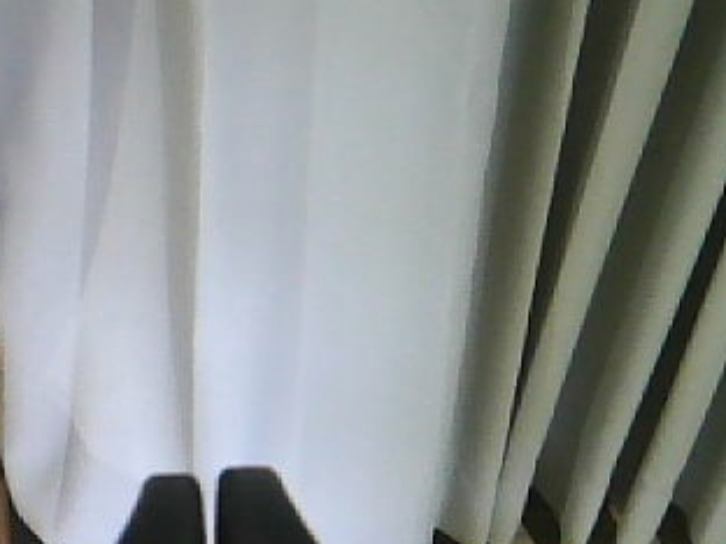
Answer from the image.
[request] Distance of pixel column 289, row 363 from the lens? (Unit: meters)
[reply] 1.009 meters
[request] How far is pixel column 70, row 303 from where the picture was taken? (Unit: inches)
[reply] 38.1 inches
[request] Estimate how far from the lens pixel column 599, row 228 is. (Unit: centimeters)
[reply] 111.4 centimeters
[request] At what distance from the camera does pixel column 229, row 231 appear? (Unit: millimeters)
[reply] 909 millimeters
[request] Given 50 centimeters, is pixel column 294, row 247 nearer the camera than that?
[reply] No
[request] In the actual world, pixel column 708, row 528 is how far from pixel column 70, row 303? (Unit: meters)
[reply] 0.786 meters
